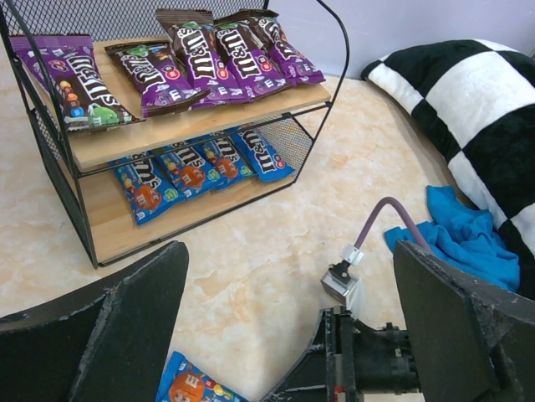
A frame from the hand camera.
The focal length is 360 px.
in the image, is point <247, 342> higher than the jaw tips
no

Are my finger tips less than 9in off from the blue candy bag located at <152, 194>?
no

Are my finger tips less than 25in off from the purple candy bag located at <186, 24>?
yes

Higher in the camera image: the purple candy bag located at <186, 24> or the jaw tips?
the purple candy bag located at <186, 24>

